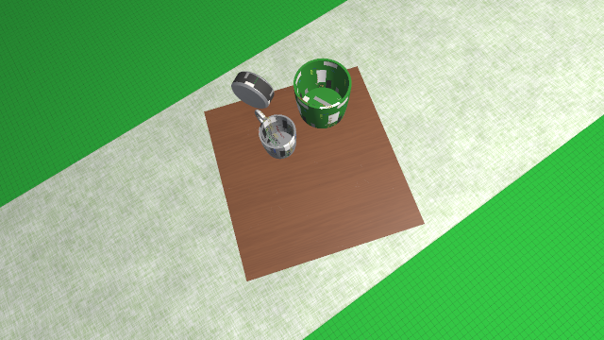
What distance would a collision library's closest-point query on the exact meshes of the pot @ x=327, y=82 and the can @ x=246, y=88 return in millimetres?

45 mm

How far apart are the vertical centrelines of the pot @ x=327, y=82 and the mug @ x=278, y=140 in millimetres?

121 mm

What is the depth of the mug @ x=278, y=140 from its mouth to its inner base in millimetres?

62 mm

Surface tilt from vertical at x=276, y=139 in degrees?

89 degrees

